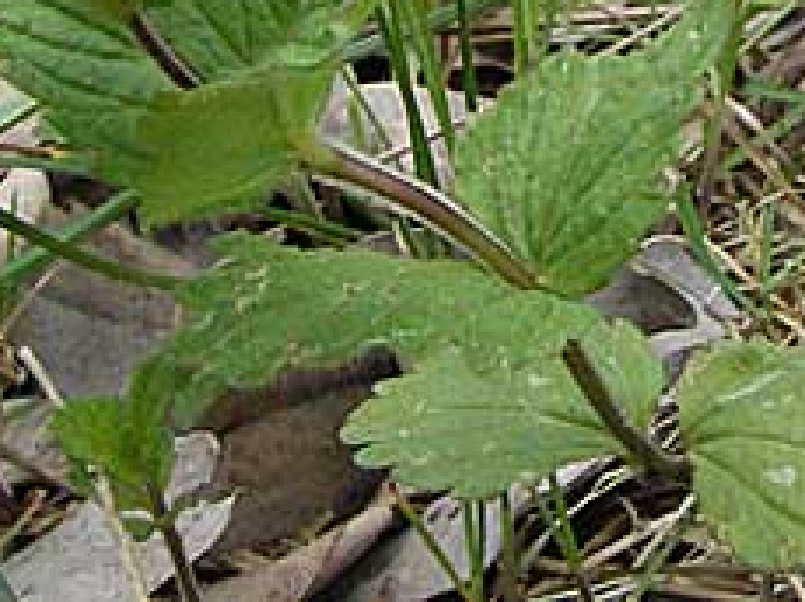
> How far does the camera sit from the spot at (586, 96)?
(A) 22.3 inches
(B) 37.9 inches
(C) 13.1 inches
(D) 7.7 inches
(D)
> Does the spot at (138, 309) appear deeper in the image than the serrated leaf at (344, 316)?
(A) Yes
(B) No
(A)
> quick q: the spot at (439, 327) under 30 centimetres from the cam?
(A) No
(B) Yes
(B)
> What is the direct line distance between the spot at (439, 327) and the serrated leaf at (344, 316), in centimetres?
0.5 centimetres.
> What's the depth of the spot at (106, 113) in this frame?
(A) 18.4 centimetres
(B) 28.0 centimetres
(A)
